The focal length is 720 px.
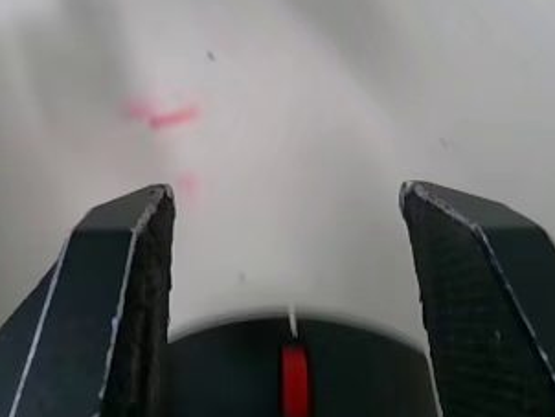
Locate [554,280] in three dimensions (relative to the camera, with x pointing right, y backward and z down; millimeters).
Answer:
(26, -71, 7)

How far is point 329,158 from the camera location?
191 millimetres

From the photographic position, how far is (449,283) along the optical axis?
8.5cm

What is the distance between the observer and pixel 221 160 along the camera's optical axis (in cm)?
19.0

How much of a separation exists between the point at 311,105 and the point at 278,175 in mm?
26

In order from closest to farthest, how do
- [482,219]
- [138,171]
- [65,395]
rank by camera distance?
[65,395] → [482,219] → [138,171]

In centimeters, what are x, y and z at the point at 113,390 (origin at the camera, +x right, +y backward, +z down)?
(-1.4, -6.1, 1.5)

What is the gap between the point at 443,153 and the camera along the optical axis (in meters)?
0.193

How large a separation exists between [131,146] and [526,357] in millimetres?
144

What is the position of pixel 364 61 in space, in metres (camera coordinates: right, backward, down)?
(0.025, -0.211, -0.043)

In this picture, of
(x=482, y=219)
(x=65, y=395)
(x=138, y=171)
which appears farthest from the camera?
(x=138, y=171)

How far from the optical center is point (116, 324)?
2.52 inches

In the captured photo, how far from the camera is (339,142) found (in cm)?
19.4

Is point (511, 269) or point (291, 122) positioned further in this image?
point (291, 122)

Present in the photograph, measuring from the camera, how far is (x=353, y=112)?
200 millimetres

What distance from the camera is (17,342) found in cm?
6.3

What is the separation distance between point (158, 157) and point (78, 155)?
0.073ft

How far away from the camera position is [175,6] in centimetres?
22.2

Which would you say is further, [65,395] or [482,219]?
[482,219]

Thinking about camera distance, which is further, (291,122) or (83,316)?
(291,122)

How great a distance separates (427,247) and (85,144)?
0.405 ft

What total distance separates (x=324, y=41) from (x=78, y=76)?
7.4 centimetres

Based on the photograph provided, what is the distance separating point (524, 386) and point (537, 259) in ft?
0.044
